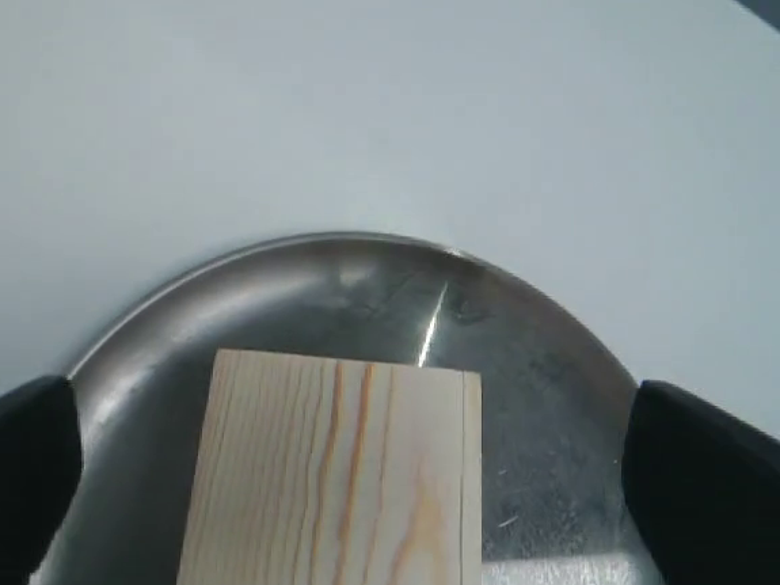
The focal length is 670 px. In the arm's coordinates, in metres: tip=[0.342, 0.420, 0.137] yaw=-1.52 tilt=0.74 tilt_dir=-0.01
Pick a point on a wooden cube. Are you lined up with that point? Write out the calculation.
Wooden cube: pixel (341, 425)
Spot straight below the gripper: (330, 487)
Gap right in the picture ≈ 0.002 m
Gap up in the picture ≈ 0.016 m
Picture right, in the arm's axes = (cos(yaw), sin(yaw)) = (cos(-1.52), sin(-1.52)) = (0.051, -0.999)
Picture up, in the arm's axes = (-sin(yaw), cos(yaw)) = (0.999, 0.051)
Move = gap right · picture right + gap up · picture up = 0.002 · (0.051, -0.999) + 0.016 · (0.999, 0.051) = (0.016, -0.001) m
Target = tip + move = (0.342, 0.420) + (0.016, -0.001) = (0.358, 0.419) m
Distance to move = √(0.016² + (-0.001)²) = 0.016 m
Lined up (within 0.02 m)? 0.016 < 0.02, so yes
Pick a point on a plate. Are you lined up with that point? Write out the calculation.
Plate: pixel (319, 269)
Spot straight below the gripper: (330, 487)
Gap right in the picture ≈ -0.002 m
Gap up in the picture ≈ 0.096 m
Picture right, in the arm's axes = (cos(yaw), sin(yaw)) = (cos(-1.52), sin(-1.52)) = (0.051, -0.999)
Picture up, in the arm's axes = (-sin(yaw), cos(yaw)) = (0.999, 0.051)
Move = gap right · picture right + gap up · picture up = -0.002 · (0.051, -0.999) + 0.096 · (0.999, 0.051) = (0.096, 0.007) m
Target = tip + move = (0.342, 0.420) + (0.096, 0.007) = (0.438, 0.427) m
Distance to move = √(0.096² + 0.007²) = 0.096 m
Lined up (within 0.02 m)? 0.096 ≥ 0.02, so no
